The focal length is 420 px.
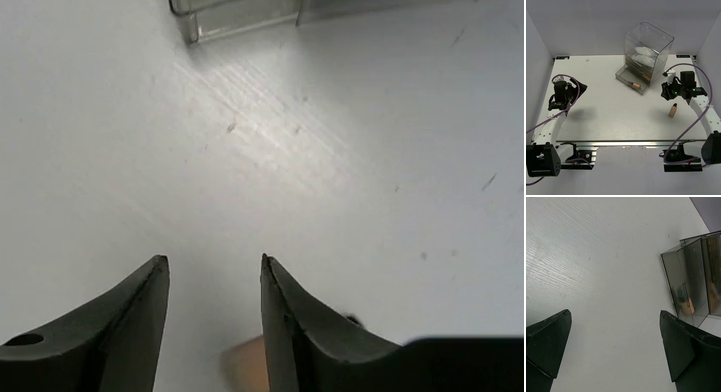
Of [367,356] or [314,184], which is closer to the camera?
[367,356]

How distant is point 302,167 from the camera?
299 millimetres

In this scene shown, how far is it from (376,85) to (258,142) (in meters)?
0.092

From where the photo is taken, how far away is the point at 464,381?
1.28 inches

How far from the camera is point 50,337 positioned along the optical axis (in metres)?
0.073

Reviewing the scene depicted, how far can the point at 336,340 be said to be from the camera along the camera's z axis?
0.077 metres

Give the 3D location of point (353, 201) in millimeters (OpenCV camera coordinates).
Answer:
(64, 4, 301)

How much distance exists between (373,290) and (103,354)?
0.255 m

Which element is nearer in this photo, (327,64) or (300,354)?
(300,354)

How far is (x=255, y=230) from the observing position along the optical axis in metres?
0.298

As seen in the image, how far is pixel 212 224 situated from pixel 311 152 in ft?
0.285

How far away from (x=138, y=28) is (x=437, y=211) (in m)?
0.249

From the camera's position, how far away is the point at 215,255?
296 mm

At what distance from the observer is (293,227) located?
299mm

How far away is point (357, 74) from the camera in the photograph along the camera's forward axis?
30.2 cm

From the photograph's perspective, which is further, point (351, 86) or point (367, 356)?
point (351, 86)

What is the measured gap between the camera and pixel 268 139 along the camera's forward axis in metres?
0.298

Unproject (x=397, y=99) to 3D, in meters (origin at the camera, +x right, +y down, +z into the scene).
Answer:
(0.095, -0.067, 0.303)

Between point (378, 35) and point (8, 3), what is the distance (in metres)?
0.264

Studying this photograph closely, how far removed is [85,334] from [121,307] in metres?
0.017

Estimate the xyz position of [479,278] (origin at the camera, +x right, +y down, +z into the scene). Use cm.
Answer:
(15.7, 6.0, 30.6)
